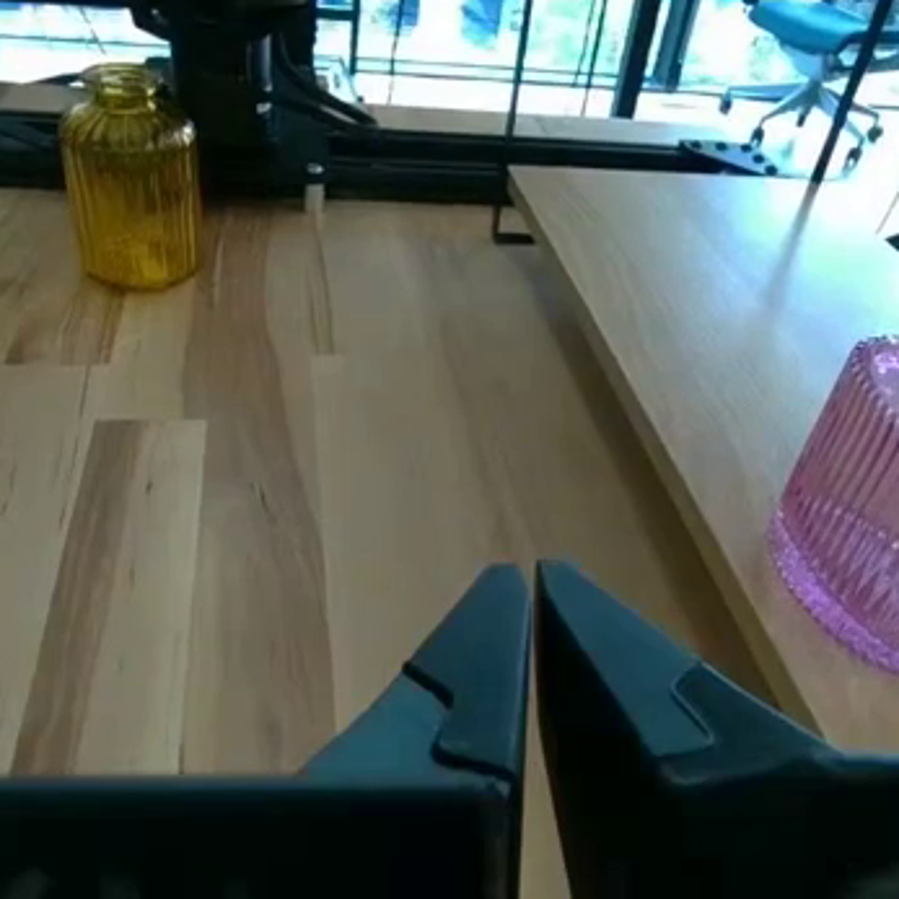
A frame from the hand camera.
So the gripper opens to 10 cm. Is the yellow vase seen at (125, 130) narrow enough for it?
A: Yes B: No
Answer:
A
Centring the yellow vase horizontally in the frame: does it need to travel right or left?
A: left B: right
Answer:
B
